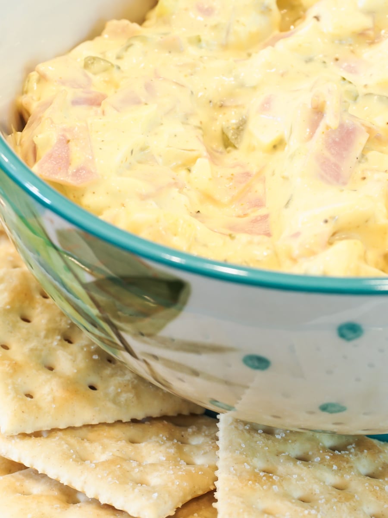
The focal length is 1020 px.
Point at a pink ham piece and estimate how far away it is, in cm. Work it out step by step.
Pixel: (336, 150)
Edge pixels: (321, 179), (353, 121)
Apparent size = sqrt((353 - 321)^2 + (179 - 121)^2) = 66 px
Actual size: about 1.7 cm
Distance from the camera = focal length * actual size / apparent size = 1020 * 1.7 / 66 = 26.3 cm
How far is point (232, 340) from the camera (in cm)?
21.6
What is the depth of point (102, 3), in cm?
32.2
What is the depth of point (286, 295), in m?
0.204
